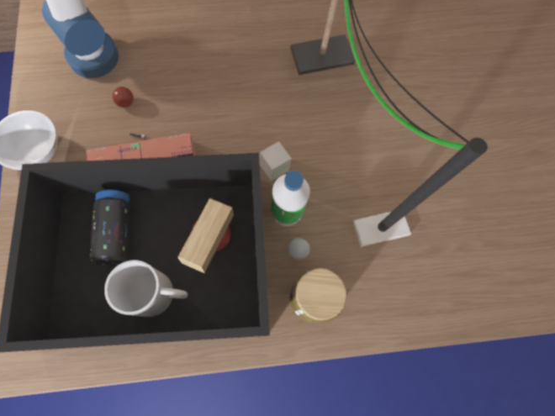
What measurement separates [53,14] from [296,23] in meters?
0.504

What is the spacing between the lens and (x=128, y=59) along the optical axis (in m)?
0.853

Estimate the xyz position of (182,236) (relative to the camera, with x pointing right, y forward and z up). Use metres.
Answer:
(-0.183, 0.734, -0.055)

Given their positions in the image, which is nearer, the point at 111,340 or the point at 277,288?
the point at 111,340

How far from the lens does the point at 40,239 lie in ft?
2.167

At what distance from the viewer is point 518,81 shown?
0.879 m

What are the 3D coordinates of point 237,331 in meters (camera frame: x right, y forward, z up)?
(-0.060, 0.575, -0.184)

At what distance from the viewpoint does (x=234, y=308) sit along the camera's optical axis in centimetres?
69.8

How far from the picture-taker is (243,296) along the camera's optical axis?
0.705 m

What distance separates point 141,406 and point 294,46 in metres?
1.312

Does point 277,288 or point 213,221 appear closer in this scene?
point 213,221

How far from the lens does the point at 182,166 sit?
66.6 centimetres

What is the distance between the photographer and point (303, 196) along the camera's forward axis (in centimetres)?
63.7

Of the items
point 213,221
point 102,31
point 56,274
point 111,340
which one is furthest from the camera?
point 102,31

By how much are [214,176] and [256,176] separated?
10.7 cm

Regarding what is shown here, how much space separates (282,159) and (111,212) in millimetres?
323

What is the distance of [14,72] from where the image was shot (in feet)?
2.723
